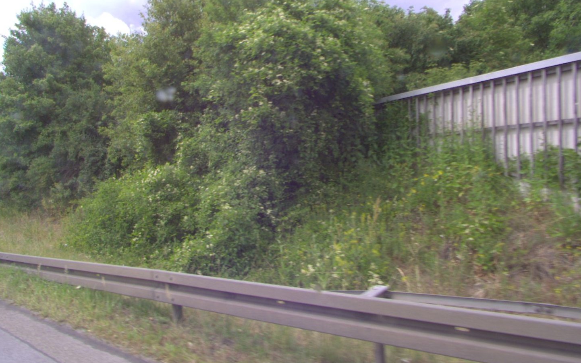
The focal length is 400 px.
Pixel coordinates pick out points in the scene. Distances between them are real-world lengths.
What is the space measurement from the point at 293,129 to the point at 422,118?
9.03 feet

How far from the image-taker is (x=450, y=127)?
7720mm

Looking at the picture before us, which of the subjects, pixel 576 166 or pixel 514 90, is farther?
pixel 514 90

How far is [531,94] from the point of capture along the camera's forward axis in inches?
252

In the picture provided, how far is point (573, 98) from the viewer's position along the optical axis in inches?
237

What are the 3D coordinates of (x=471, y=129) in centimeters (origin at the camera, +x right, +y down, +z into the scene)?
(310, -86, 706)

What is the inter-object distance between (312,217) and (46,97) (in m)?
12.9

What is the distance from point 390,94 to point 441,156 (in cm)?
322

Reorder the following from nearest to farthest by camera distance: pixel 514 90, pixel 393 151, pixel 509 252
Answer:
pixel 509 252 → pixel 514 90 → pixel 393 151

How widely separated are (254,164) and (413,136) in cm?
333

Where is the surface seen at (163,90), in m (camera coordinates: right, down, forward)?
(-3.49, -2.40, 10.57)

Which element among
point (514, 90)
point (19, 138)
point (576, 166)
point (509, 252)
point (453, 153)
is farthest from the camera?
point (19, 138)

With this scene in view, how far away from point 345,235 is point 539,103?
3.57 m

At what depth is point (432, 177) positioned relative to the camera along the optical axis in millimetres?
7351

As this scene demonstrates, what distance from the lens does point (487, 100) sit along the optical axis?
279 inches

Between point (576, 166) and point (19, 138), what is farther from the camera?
point (19, 138)

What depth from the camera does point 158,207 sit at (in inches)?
345

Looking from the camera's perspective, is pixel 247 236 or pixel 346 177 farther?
pixel 346 177

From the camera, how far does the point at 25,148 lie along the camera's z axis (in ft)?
50.9

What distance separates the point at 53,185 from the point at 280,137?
35.4ft

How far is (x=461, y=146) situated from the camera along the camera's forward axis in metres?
6.93

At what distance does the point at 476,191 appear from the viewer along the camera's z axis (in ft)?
21.4

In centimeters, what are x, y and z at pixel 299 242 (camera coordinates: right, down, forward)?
(15, 110, 746)
